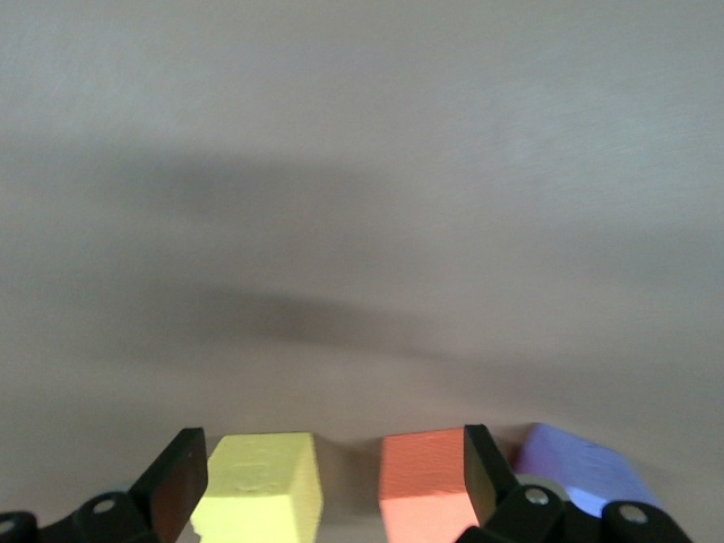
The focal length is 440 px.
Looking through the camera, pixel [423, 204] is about 10.0 in away.
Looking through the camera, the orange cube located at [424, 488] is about 9.6 in away.
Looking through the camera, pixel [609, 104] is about 9.1 in away.
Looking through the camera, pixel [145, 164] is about 10.3 in away.
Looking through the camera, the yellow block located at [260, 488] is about 9.9 in away.
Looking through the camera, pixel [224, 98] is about 9.8 in away.
